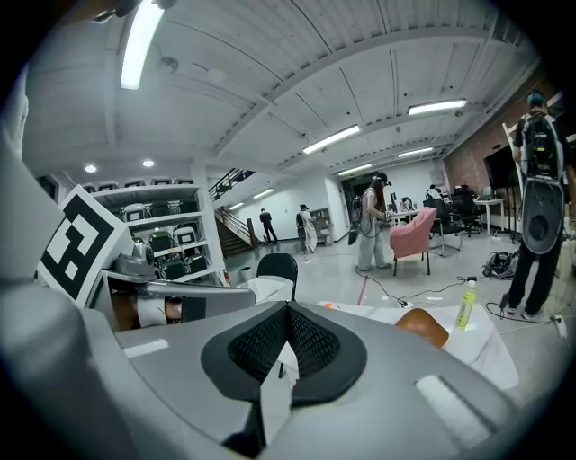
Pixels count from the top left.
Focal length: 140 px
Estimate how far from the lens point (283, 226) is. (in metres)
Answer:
5.65
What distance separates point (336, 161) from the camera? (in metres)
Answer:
4.38
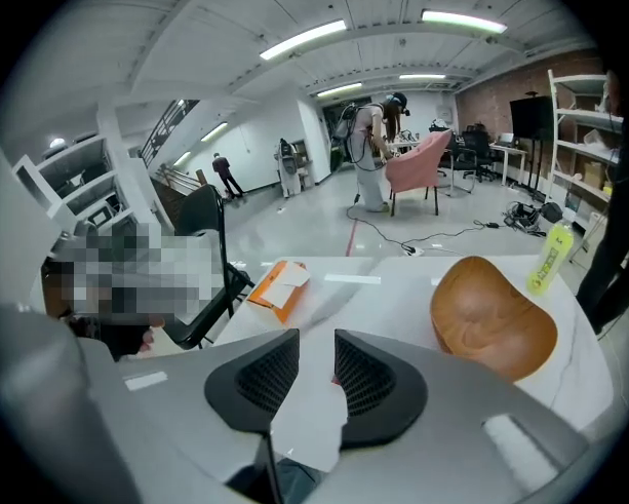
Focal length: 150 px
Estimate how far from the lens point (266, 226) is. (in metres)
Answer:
2.30
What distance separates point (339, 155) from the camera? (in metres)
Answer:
1.52
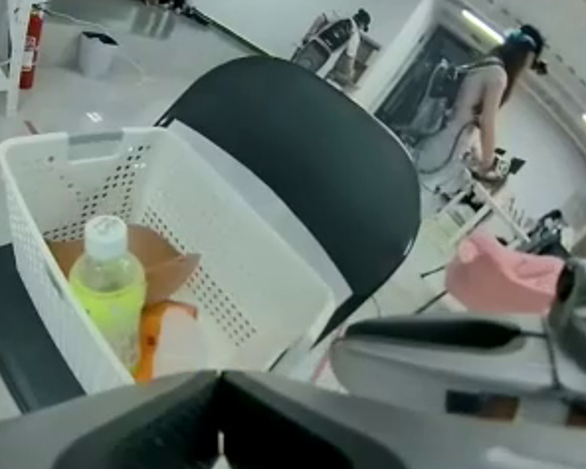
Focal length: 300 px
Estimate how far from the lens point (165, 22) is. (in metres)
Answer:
3.01
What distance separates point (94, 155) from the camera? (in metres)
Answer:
0.32
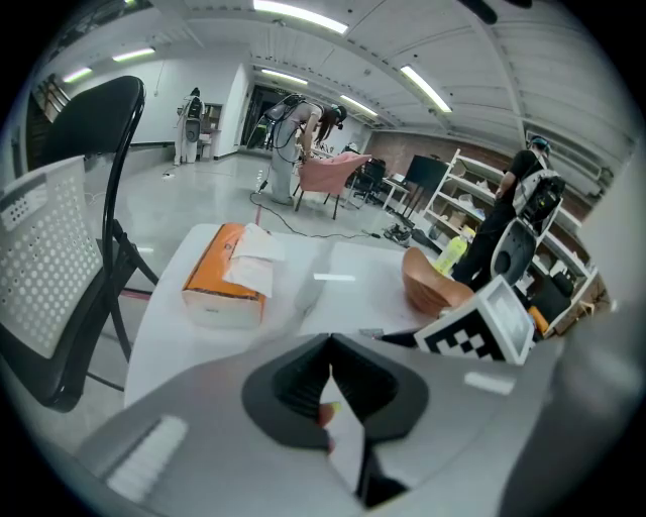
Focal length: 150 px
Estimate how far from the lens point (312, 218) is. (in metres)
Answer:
1.65
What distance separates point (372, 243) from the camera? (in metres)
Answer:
1.69
